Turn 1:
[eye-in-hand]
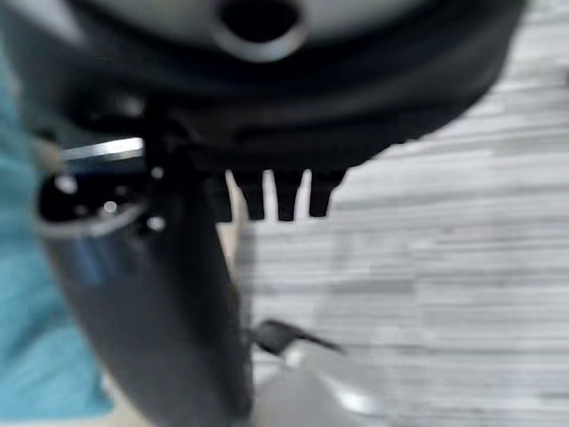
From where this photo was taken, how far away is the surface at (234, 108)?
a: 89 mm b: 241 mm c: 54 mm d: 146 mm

c

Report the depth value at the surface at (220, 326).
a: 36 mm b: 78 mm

b

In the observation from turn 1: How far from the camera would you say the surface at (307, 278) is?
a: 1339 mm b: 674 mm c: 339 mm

b

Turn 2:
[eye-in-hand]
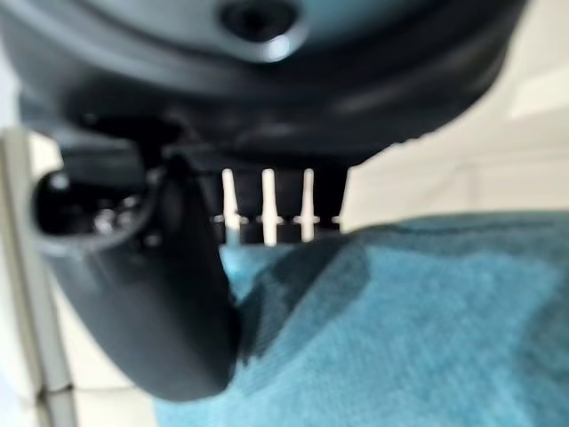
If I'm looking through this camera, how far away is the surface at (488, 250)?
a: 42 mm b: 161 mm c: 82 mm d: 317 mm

c

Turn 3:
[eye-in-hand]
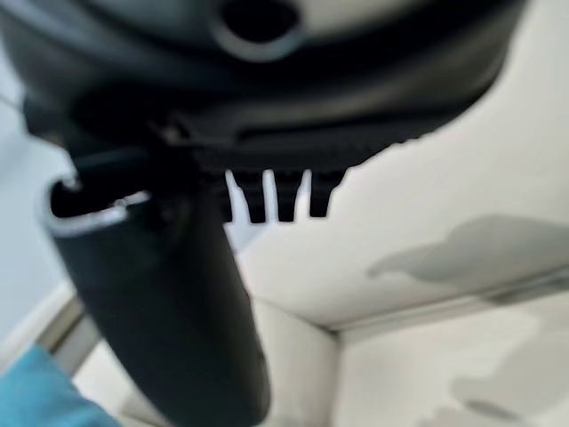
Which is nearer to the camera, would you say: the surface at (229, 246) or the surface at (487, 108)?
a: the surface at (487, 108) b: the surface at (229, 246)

b

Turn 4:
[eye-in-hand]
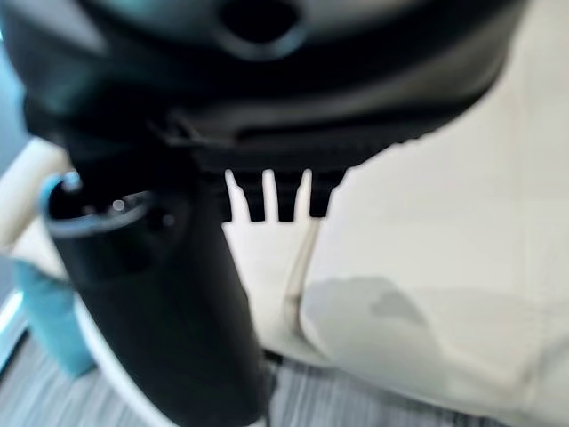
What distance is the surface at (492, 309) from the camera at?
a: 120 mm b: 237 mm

b

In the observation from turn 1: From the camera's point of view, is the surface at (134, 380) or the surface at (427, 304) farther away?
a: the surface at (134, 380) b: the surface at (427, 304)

b

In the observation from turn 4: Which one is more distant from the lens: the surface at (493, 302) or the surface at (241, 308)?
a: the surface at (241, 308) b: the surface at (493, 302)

b

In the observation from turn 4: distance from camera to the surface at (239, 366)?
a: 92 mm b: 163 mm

a

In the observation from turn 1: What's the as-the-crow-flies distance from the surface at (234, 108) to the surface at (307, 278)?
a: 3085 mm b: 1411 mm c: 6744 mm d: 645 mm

d

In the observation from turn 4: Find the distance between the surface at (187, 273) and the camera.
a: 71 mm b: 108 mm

a

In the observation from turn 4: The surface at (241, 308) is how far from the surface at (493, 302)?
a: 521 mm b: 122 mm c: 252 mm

c

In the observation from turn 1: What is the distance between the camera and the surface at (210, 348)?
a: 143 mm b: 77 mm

b

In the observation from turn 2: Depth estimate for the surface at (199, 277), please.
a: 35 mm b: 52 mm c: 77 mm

c

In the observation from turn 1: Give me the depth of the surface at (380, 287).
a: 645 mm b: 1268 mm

a

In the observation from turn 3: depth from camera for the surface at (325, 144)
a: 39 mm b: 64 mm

b

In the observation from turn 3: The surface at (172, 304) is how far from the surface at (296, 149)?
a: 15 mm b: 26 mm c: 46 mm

c

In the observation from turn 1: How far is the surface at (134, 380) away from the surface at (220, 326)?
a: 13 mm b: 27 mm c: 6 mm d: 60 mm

b

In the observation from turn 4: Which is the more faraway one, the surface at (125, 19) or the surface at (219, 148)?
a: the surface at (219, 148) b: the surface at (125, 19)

a

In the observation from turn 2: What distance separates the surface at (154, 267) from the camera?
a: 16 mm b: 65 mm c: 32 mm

b

